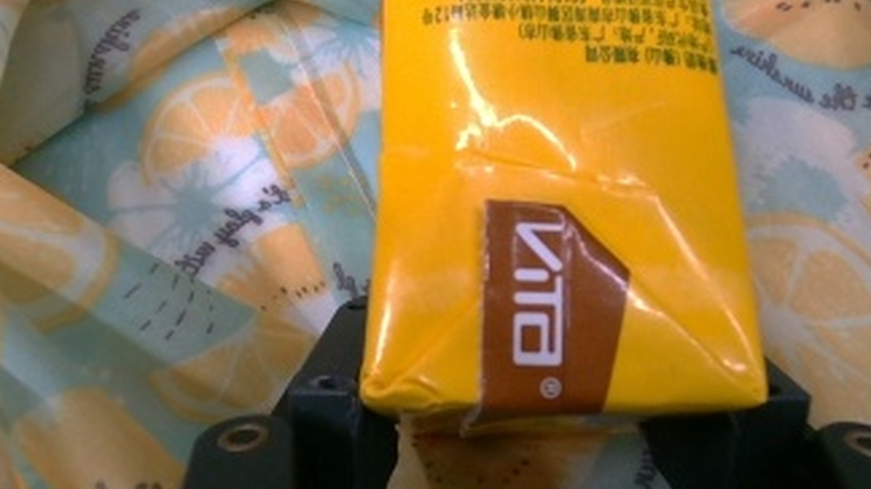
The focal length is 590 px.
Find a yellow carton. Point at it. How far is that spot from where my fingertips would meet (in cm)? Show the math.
Where the fingertips would meet: pixel (507, 326), depth: about 11.2 cm
Yellow carton: pixel (563, 304), depth: about 5.9 cm
Forward = object depth - fingertip depth = 5.9 - 11.2 = -5.3 cm
Right of the fingertips: about 0.1 cm
Down from the fingertips: about -0.5 cm
Straight-line distance = sqrt(forward^2 + right^2 + down^2) = sqrt((-5.3)^2 + 0.1^2 + (-0.5)^2) = 5.3 cm
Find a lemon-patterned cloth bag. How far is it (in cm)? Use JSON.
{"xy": [135, 111], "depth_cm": 13.1}
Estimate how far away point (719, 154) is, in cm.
6.5
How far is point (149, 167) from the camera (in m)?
0.129
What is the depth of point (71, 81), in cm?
12.5
